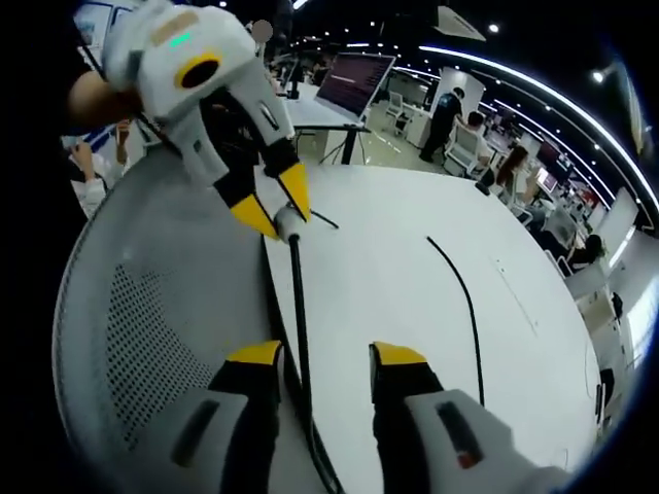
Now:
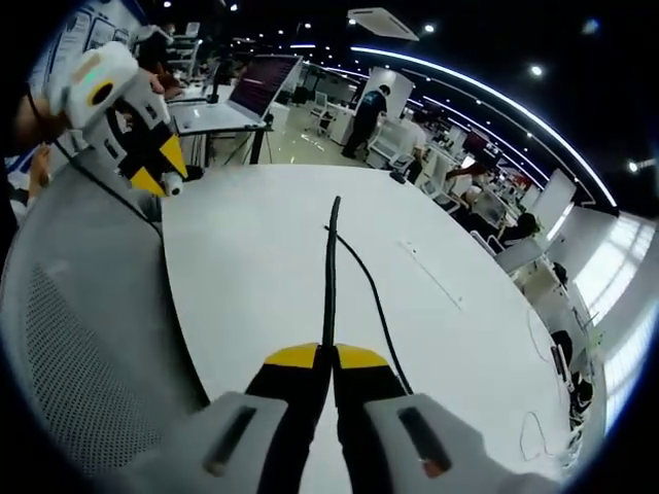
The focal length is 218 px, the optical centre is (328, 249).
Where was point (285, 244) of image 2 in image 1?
[392, 253]
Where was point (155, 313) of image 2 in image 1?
[255, 316]
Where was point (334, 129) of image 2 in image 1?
[410, 130]
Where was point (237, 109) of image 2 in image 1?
[329, 107]
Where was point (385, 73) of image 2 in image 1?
[456, 74]
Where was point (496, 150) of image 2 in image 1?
[568, 163]
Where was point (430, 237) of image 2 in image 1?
[514, 255]
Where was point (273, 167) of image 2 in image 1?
[370, 169]
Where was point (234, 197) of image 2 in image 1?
[335, 198]
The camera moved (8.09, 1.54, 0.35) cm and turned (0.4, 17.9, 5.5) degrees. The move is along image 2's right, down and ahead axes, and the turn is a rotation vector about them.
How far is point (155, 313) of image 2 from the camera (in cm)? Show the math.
In image 1: (255, 316)
Lens distortion: too large to triangulate
Estimated depth ≈ 23.9 cm
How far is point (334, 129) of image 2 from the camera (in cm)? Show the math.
In image 1: (410, 130)
Lens distortion: too large to triangulate
Estimated depth ≈ 395.9 cm
